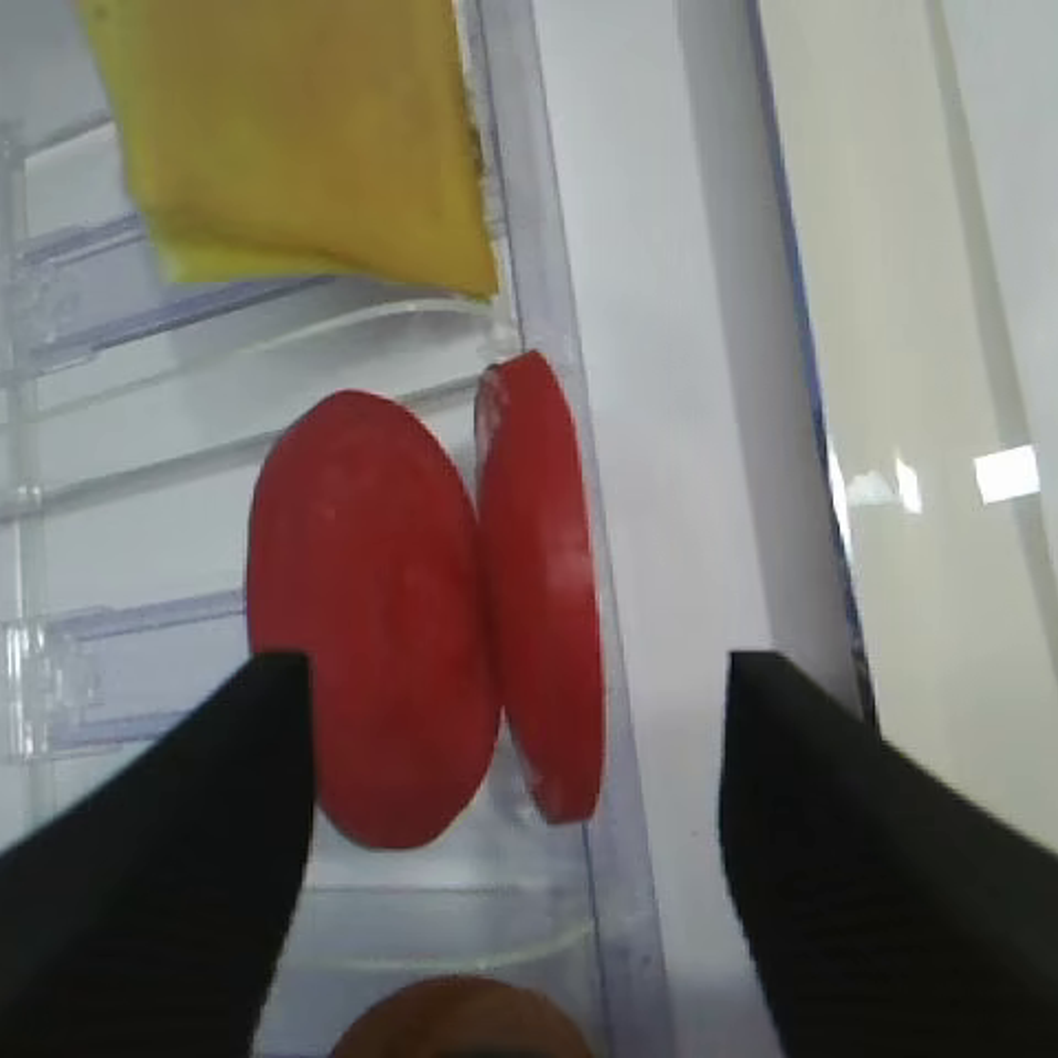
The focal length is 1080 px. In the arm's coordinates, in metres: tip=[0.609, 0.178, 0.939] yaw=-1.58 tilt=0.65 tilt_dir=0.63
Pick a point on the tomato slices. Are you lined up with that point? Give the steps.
Tomato slices: pixel (424, 618)
Going straight down, the gripper lands at: (738, 677)
Offset right in the image ≈ -0.052 m
Offset up in the image ≈ 0.012 m
Image right, in the arm's axes = (cos(yaw), sin(yaw)) = (cos(-1.58), sin(-1.58)) = (-0.009, -1.000)
Image up, in the arm's axes = (-sin(yaw), cos(yaw)) = (1.000, -0.009)
Move = offset right × image right + offset up × image up = -0.052 × (-0.009, -1.000) + 0.012 × (1.000, -0.009) = (0.012, 0.052) m
Target = tip + move = (0.609, 0.178) + (0.012, 0.052) = (0.621, 0.230) m
Length of the move = √(0.012² + 0.052²) = 0.053 m
Lined up (within 0.02 m)? 0.053 ≥ 0.02, so no
